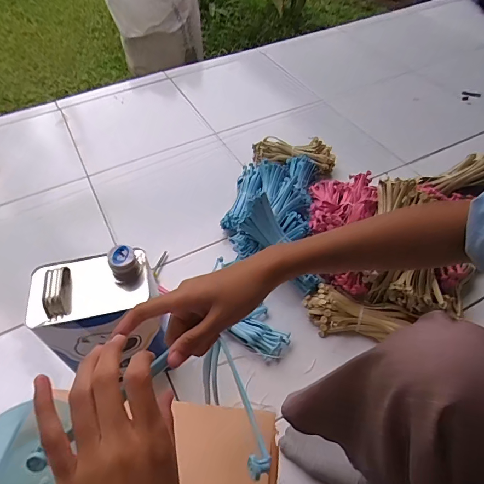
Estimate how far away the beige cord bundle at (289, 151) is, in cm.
104.9
